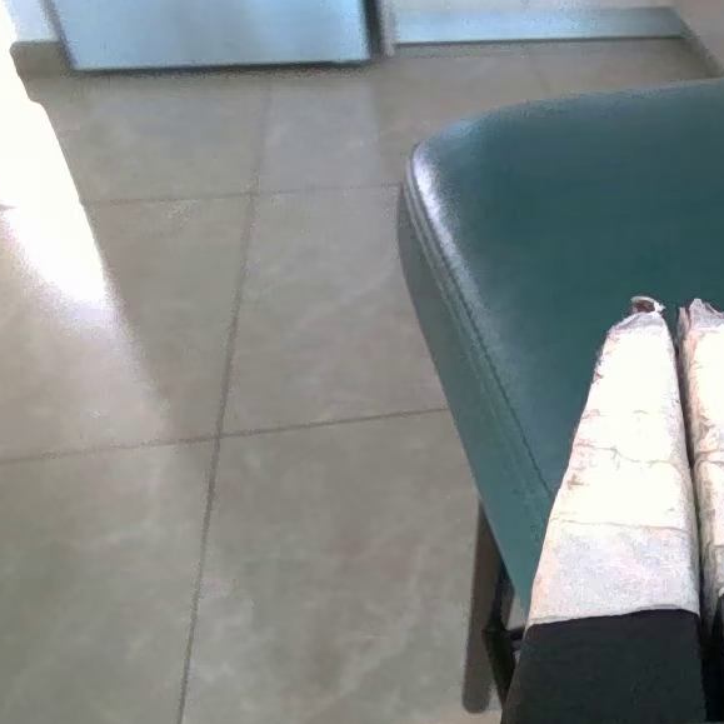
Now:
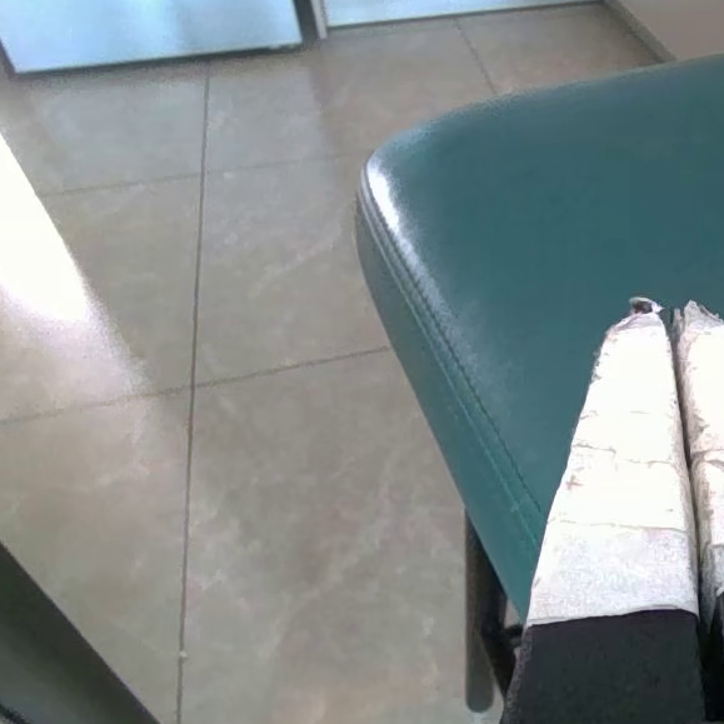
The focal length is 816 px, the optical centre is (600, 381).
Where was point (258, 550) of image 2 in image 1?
[270, 641]
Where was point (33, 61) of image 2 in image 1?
[94, 59]
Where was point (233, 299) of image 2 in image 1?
[271, 338]
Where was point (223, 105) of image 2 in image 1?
[281, 120]
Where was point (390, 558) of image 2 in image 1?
[415, 664]
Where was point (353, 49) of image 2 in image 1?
[419, 69]
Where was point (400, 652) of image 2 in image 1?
out of view
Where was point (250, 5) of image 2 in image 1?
[319, 14]
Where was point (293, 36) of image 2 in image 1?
[359, 52]
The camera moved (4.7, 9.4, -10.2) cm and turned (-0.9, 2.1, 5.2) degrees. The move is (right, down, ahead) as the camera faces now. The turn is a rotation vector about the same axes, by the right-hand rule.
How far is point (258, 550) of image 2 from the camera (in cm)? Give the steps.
Match in image 1: (270, 641)
Lens distortion: small
With the camera's turn undone = (270, 641) rotated by (0.9, -2.1, -5.2) degrees = (261, 661)
Disparity in y = 661 - 550 = 111 px
Pixels from centre = 661 - 381 = 280 px
Depth = (focal length * move down - pixels from centre * move ahead) / disparity = (816 * 9.4 - 280 * (-10.2)) / 111 = (7670.4 - (-2856)) / 111 = 10526.4 / 111 = 94.8 cm
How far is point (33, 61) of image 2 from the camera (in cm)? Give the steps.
Match in image 1: (94, 59)
Lens distortion: too large to triangulate
Depth by eye ≈ 173.2 cm
